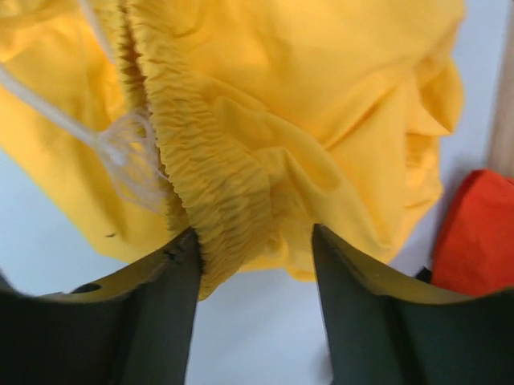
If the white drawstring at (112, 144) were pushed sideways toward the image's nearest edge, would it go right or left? left
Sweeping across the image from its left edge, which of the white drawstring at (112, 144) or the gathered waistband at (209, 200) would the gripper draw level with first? the white drawstring
